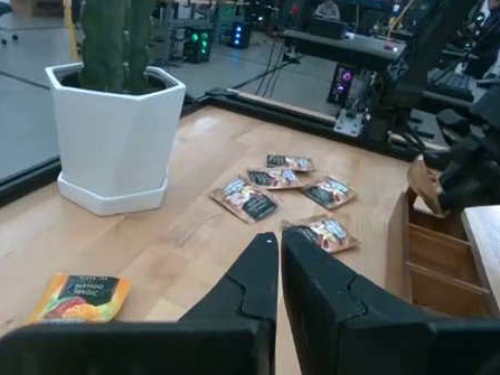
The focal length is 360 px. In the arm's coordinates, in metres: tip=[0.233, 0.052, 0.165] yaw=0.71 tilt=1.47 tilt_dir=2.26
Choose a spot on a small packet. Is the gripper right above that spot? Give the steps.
Small packet: pixel (245, 199)
Going straight down, the gripper lands: below the image
Error right in the image ≈ 0.025 m
Error up in the image ≈ 0.324 m
Image right, in the arm's axes = (cos(yaw), sin(yaw)) = (cos(0.71), sin(0.71)) = (0.758, 0.652)
Image up, in the arm's axes = (-sin(yaw), cos(yaw)) = (-0.652, 0.758)
Move = error right × image right + error up × image up = 0.025 × (0.758, 0.652) + 0.324 × (-0.652, 0.758) = (-0.192, 0.262) m
Target = tip + move = (0.233, 0.052) + (-0.192, 0.262) = (0.041, 0.314) m
Distance to move = √((-0.192)² + 0.262²) = 0.325 m
Lined up (within 0.02 m)? 0.325 ≥ 0.02, so no
